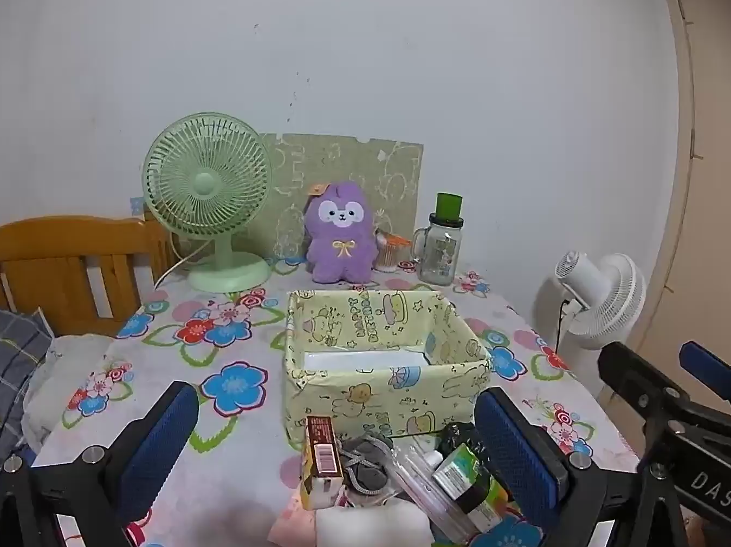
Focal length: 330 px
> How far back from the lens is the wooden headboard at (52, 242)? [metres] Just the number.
0.648
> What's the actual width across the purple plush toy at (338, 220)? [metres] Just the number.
0.130
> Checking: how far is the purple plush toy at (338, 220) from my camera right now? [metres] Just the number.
0.642
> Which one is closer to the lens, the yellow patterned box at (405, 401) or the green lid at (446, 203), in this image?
yellow patterned box
